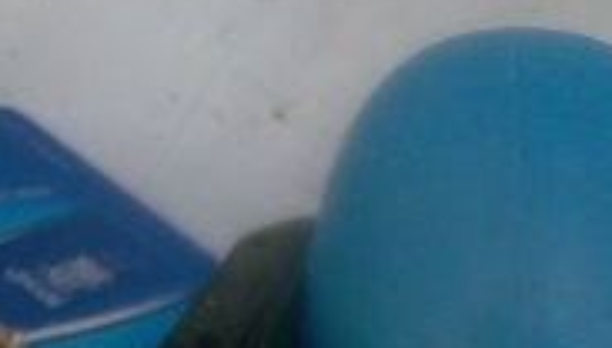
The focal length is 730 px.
Q: Please report the distance between the lens and the point at (188, 165).
A: approx. 0.402 meters
Q: distance from camera to the point at (295, 138)?
A: approx. 0.384 meters
Q: Distance between the point at (295, 138) and the point at (165, 306) please
A: approx. 0.111 meters
